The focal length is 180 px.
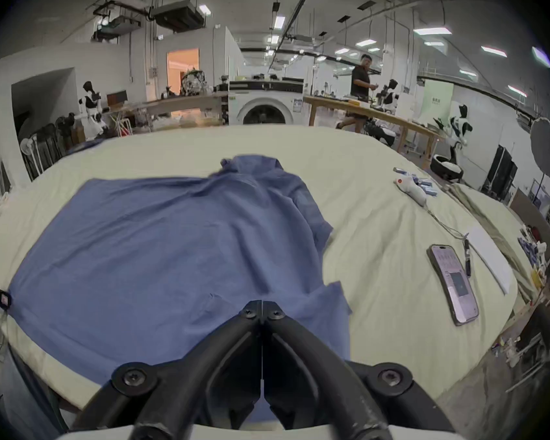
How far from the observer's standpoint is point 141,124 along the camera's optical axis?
12.829 feet

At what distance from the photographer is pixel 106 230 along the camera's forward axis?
0.826ft

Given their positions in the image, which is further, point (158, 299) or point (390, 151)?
point (390, 151)

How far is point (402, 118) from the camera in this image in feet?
4.878

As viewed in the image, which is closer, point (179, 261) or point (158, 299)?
point (158, 299)

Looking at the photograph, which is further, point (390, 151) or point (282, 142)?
point (390, 151)

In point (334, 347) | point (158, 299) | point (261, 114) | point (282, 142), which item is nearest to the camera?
point (334, 347)

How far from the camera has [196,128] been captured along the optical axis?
0.859 metres

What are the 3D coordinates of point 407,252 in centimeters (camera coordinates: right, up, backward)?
(23.6, -5.7, -27.3)

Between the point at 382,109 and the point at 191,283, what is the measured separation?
15.490 feet

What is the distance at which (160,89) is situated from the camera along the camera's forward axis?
4307 mm

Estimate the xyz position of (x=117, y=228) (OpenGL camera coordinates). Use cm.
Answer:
(-29.3, -1.5, -26.0)

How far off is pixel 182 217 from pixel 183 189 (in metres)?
0.090

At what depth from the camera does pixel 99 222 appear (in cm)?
26.2

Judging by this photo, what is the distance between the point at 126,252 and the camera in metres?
0.228

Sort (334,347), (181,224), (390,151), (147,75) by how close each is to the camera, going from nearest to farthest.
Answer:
(334,347) → (181,224) → (390,151) → (147,75)

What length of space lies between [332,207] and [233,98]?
4.336ft

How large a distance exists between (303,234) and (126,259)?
276 mm

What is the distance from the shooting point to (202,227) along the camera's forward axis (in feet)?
0.939

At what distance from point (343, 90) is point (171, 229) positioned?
331.43 inches

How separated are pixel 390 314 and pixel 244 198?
0.301 m

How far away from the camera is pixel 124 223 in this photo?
0.271m

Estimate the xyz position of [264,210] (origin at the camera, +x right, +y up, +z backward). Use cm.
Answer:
(-1.9, 1.6, -32.3)
